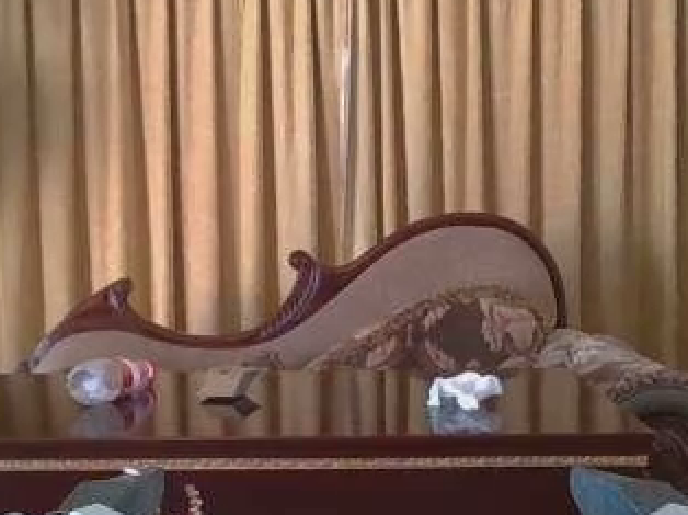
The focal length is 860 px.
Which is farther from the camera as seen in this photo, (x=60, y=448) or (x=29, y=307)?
(x=29, y=307)

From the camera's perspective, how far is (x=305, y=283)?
2.686 m

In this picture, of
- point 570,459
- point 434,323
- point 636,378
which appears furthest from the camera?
point 434,323

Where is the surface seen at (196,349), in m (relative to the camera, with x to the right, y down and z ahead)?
(-0.453, 0.283, 2.624)

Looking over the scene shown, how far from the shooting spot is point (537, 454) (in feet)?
3.432

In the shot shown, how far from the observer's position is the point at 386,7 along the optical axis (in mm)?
3197

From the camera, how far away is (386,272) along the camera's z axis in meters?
2.645

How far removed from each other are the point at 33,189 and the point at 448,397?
245.2 centimetres

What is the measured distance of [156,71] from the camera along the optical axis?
3168mm

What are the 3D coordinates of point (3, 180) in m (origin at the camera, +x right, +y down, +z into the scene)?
(-1.279, -0.288, 3.205)

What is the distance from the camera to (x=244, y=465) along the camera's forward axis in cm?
105.2

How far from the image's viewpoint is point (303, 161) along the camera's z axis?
3153mm

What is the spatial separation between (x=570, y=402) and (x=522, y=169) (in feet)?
6.912

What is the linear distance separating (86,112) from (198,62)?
0.460 metres

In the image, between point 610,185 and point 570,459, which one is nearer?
point 570,459

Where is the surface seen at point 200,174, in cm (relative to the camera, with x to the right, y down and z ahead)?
(-52.9, -30.7, 317.8)

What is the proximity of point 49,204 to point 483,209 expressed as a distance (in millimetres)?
1624

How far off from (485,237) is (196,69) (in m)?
1.277

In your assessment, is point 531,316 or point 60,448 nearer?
point 60,448

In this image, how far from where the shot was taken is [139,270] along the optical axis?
127.23 inches

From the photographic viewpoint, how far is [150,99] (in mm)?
3176

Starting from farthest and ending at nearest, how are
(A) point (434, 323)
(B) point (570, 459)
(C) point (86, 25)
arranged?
(C) point (86, 25), (A) point (434, 323), (B) point (570, 459)

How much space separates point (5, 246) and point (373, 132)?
1451mm
